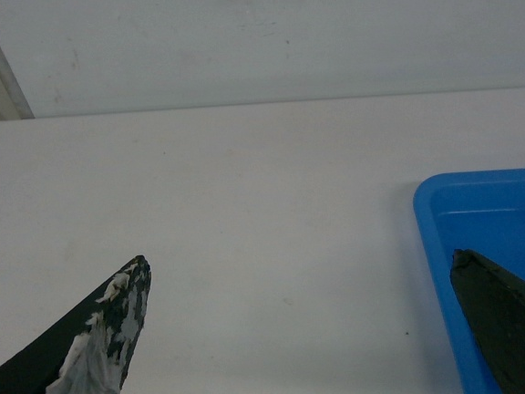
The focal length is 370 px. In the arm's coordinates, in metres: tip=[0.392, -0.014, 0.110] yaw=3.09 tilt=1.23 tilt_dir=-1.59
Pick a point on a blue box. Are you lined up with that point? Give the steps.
Blue box: at (497, 213)
Going straight down, the gripper lands: below the picture
Gap right in the picture ≈ 0.166 m
Gap up in the picture ≈ 0.133 m
Picture right, in the arm's axes = (cos(yaw), sin(yaw)) = (cos(3.09), sin(3.09)) = (-0.999, 0.052)
Picture up, in the arm's axes = (-sin(yaw), cos(yaw)) = (-0.052, -0.999)
Move = gap right × picture right + gap up × picture up = 0.166 × (-0.999, 0.052) + 0.133 × (-0.052, -0.999) = (-0.173, -0.124) m
Goal = tip + move = (0.392, -0.014) + (-0.173, -0.124) = (0.219, -0.138) m
Distance to move = √((-0.173)² + (-0.124)²) = 0.213 m
Lined up (within 0.02 m)? 0.213 ≥ 0.02, so no
